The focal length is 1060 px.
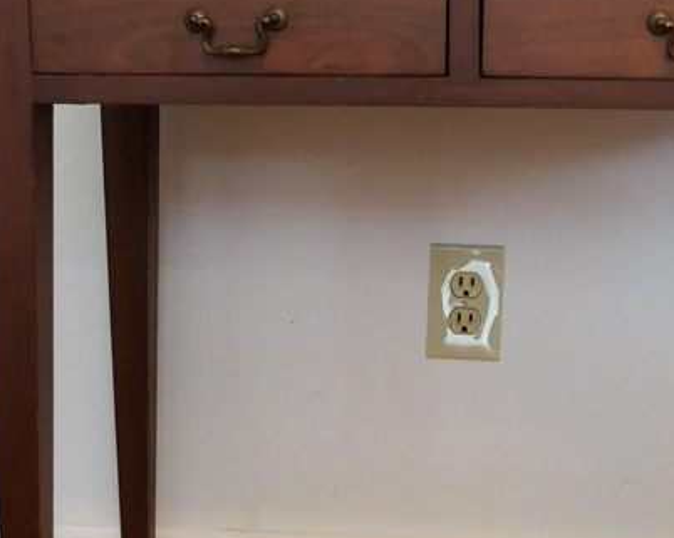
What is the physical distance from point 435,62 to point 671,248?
490 millimetres

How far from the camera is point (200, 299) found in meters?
1.26

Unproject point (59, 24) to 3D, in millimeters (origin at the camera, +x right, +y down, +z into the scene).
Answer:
(-210, -186, 850)

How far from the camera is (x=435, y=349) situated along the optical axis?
1230 millimetres

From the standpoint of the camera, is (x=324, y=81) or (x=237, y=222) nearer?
(x=324, y=81)

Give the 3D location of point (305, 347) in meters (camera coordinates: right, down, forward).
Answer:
(-0.04, 0.09, 1.25)

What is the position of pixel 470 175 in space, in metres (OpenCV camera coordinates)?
(0.15, -0.11, 1.19)

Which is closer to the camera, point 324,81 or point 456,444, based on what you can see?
point 324,81

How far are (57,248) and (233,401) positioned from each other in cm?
27

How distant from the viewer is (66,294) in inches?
49.9

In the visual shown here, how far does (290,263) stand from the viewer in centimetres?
124

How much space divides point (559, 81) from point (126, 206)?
545 millimetres

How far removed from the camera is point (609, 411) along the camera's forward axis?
120cm

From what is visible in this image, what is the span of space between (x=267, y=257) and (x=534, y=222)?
0.31 meters

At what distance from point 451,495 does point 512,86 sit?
1.99ft

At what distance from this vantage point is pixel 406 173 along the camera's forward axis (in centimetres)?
121

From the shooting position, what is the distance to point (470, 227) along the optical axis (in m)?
1.20

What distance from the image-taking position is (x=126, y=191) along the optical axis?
3.80ft

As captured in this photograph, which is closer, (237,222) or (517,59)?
(517,59)

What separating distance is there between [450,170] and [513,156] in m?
0.07

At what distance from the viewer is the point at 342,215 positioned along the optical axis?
4.02 feet
